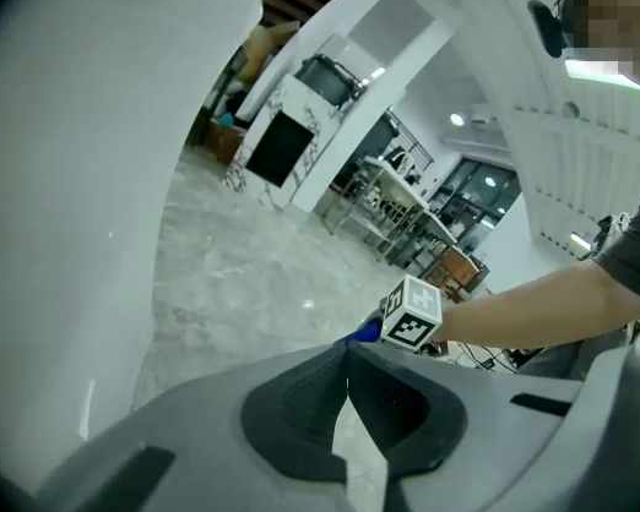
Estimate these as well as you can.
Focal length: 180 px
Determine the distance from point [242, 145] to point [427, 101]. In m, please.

7.33

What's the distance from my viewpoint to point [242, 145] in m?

1.00

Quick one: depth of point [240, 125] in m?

1.42

